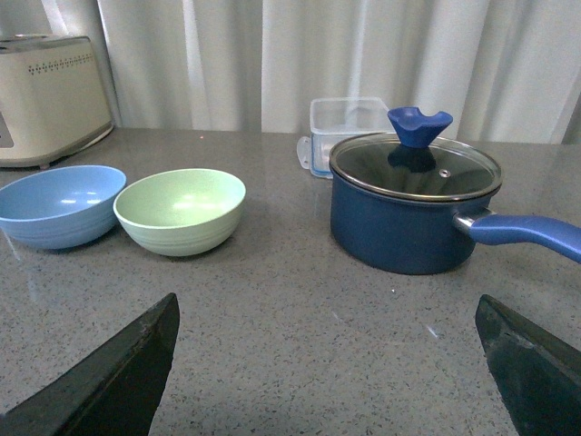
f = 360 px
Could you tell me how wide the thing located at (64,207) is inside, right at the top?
12.8 cm.

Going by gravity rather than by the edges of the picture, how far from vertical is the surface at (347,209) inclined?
3°.

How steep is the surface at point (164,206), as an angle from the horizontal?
56°.

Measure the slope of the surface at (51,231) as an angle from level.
74°.

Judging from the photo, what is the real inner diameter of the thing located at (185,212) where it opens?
12.8 cm.

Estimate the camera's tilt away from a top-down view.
60°.

